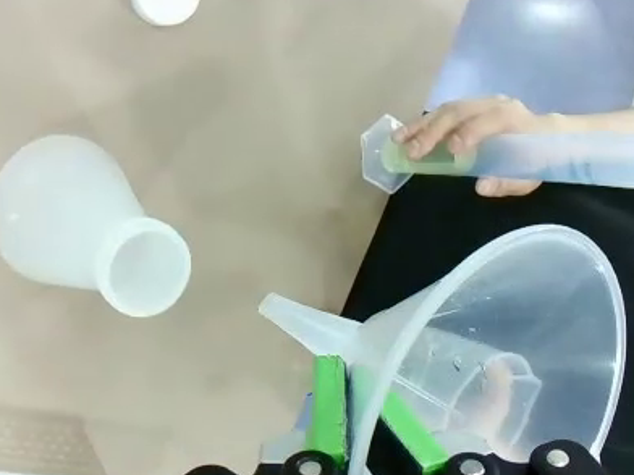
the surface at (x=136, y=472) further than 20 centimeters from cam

Yes

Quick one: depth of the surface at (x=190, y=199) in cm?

46.7 centimeters

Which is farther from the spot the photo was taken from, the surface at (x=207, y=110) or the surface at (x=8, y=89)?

The surface at (x=207, y=110)

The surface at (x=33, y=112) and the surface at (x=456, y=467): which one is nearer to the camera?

The surface at (x=456, y=467)

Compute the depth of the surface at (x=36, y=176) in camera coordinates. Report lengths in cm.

36.8 centimeters

